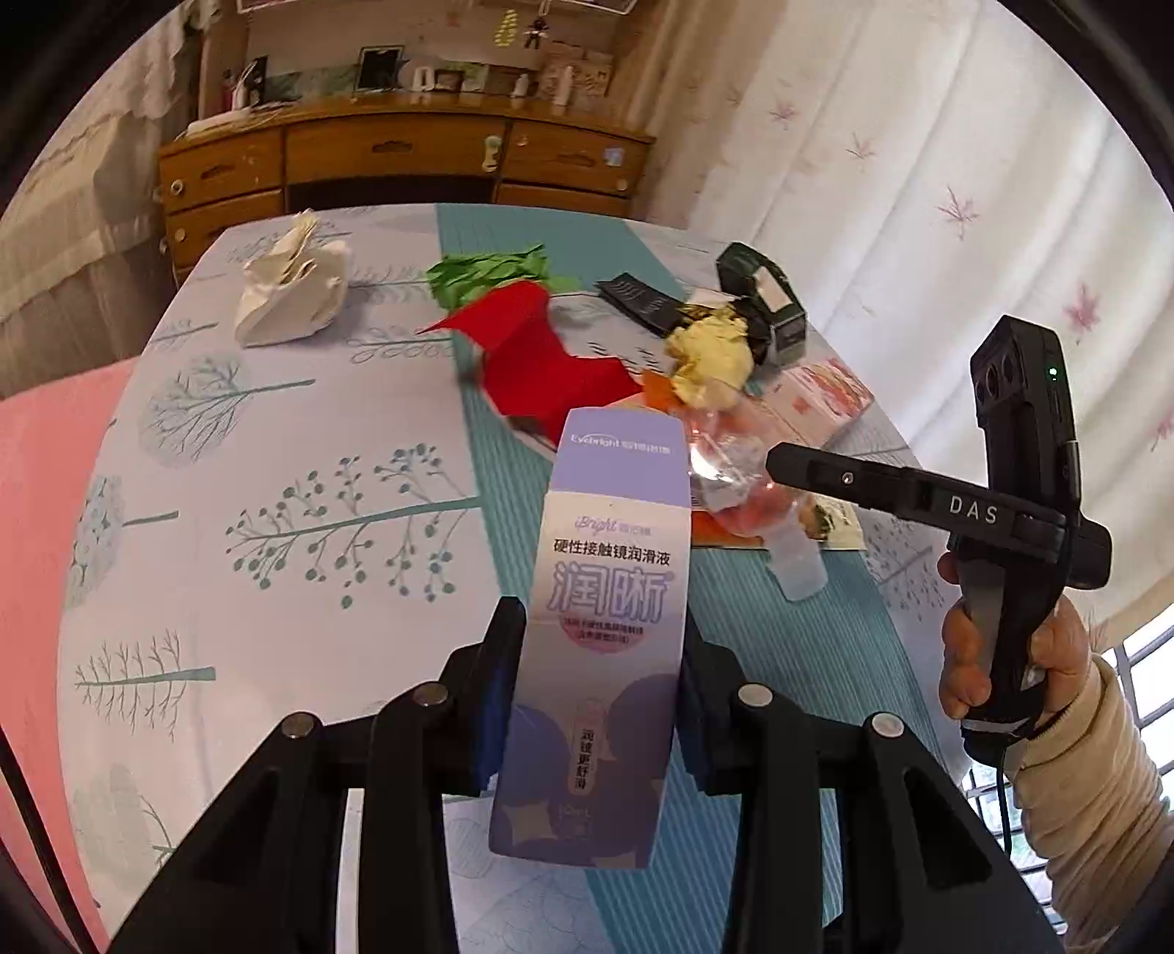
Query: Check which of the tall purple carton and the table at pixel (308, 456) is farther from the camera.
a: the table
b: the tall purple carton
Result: a: the table
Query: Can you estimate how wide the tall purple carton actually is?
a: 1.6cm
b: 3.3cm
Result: b: 3.3cm
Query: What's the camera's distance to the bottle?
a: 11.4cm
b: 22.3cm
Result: b: 22.3cm
